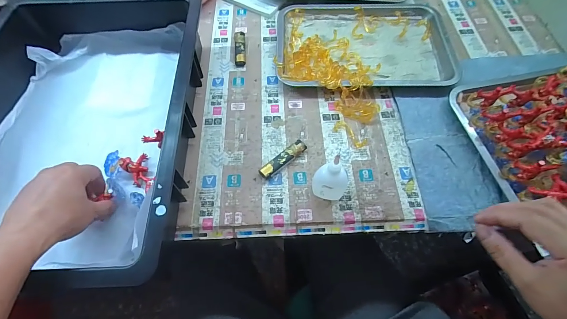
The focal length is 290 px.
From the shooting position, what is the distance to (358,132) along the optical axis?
453mm

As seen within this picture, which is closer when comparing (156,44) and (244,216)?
(244,216)

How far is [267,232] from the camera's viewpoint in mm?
388

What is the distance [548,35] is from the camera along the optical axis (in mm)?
549

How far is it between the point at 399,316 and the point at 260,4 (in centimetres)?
62.3

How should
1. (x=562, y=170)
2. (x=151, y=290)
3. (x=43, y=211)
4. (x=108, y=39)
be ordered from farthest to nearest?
1. (x=151, y=290)
2. (x=108, y=39)
3. (x=562, y=170)
4. (x=43, y=211)

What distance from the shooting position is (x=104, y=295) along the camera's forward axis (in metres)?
0.952

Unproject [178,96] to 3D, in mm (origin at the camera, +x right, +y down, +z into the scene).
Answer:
(-135, -81, 370)

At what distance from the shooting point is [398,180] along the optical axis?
0.413 metres

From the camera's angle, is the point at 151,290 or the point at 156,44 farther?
the point at 151,290

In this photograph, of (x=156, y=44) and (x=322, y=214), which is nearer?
(x=322, y=214)

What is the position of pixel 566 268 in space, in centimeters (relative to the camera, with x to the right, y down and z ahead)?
(22.9, 8.8, 23.1)

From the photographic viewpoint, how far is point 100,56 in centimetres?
51.7

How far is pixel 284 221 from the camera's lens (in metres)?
0.389

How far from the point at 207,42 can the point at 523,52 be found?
58.3cm

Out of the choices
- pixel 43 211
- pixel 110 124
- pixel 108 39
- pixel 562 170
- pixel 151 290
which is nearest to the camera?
pixel 43 211

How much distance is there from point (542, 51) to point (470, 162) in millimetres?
302

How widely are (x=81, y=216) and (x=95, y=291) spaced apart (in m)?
0.844

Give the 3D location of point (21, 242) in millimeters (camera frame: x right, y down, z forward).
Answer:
(-225, 72, 246)

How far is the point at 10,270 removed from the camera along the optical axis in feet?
0.782

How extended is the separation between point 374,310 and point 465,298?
2.234 ft

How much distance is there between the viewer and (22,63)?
49.6cm

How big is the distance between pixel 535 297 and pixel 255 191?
310mm
